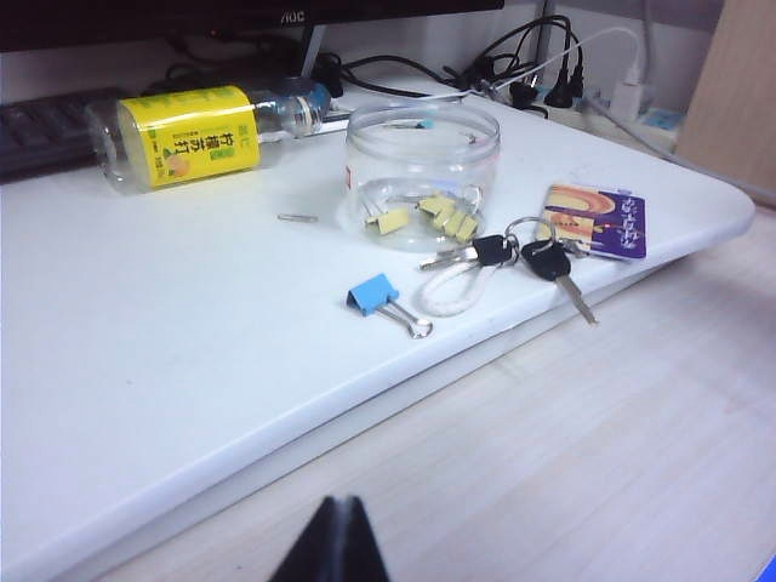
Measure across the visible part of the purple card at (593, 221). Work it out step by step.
True span ~ 6.9 cm
Endpoints: (543, 215), (645, 228)
Apparent span = sqrt((645 - 543)**2 + (228 - 215)**2) = 103 px
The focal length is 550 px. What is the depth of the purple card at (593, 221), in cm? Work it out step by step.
Distance from the camera = focal length * true span / apparent span = 550 * 6.9 / 103 = 36.8 cm
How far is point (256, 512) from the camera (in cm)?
26.1
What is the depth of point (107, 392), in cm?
23.9
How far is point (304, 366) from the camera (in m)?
0.259
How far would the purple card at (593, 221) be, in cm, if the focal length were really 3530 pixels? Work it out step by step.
Distance from the camera = focal length * true span / apparent span = 3530 * 6.9 / 103 = 236.5 cm
